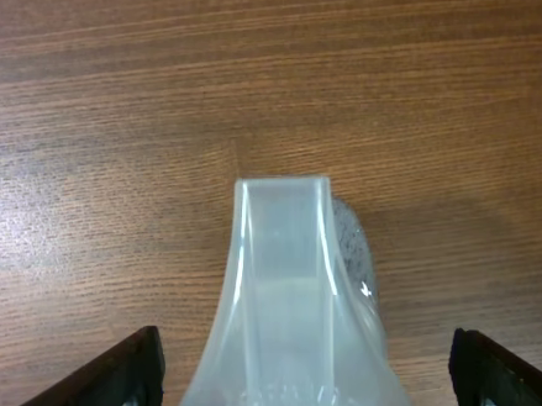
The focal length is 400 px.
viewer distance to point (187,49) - 23 cm
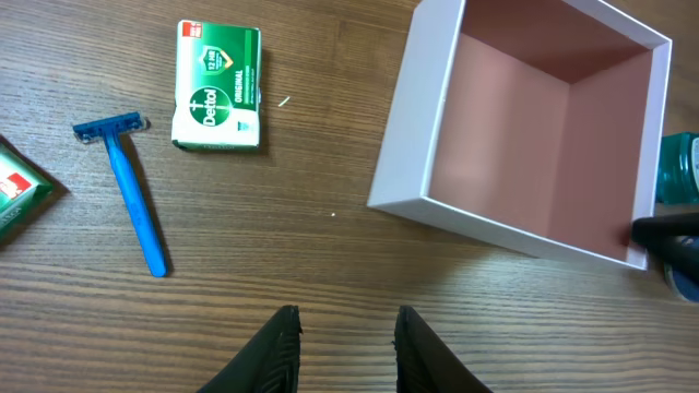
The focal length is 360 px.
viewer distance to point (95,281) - 24 cm
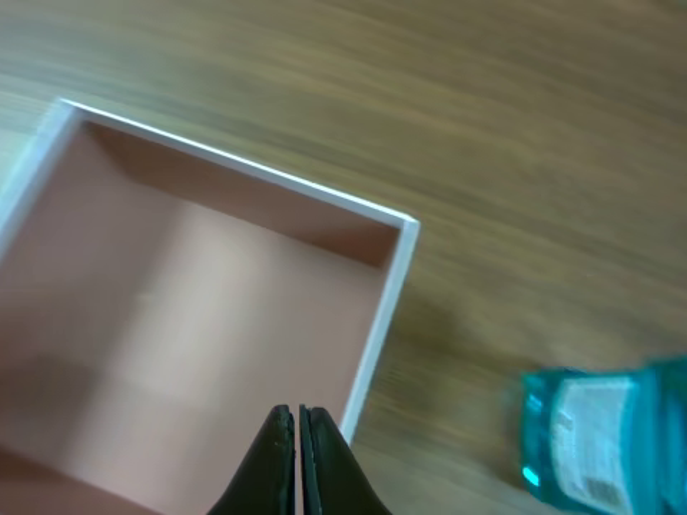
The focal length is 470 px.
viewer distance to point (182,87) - 34 cm
